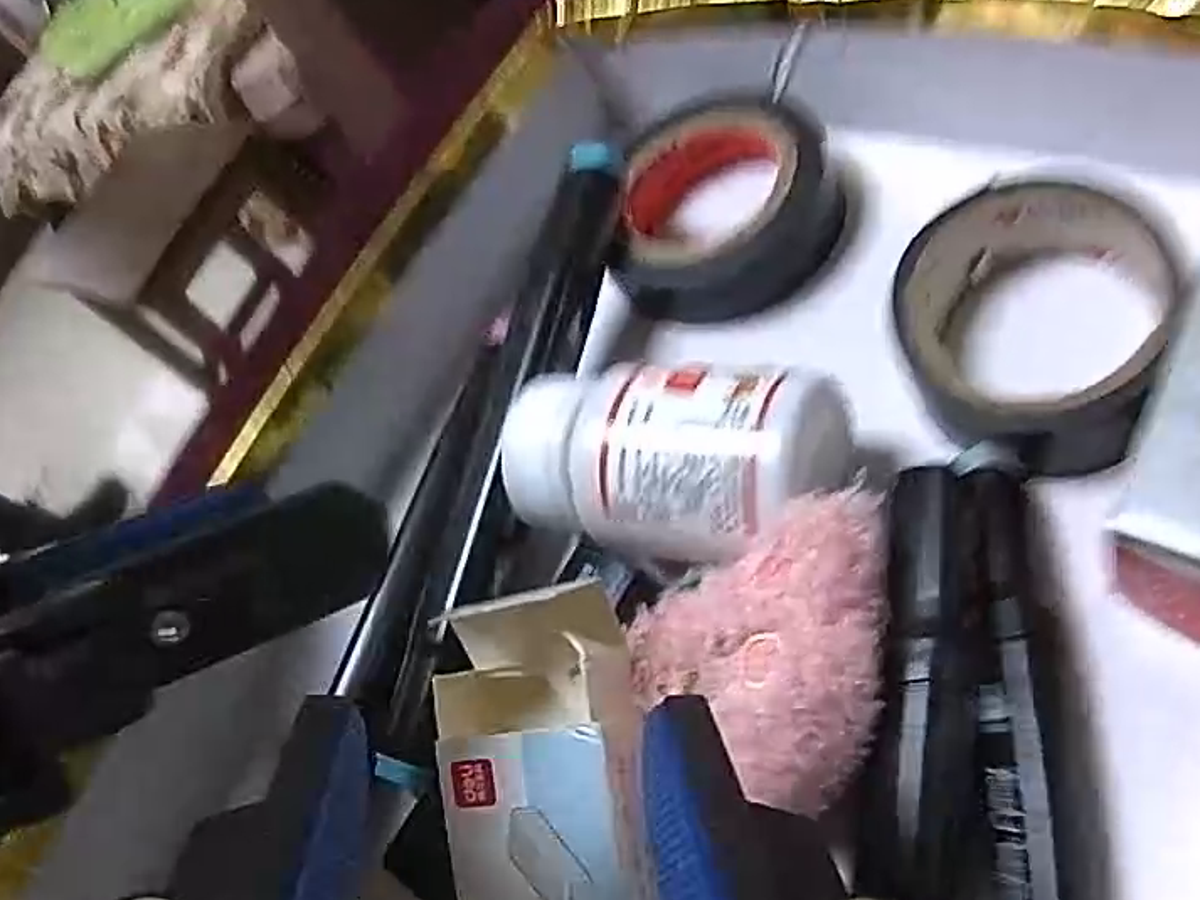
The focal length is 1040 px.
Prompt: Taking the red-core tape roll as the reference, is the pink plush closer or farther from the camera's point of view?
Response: Closer.

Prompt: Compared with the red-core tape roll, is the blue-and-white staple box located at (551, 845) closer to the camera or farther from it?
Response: Closer.

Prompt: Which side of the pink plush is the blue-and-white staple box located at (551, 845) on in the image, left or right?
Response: Left.

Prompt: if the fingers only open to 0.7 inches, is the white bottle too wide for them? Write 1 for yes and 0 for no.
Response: 1

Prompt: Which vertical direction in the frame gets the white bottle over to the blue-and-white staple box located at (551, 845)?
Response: Down.

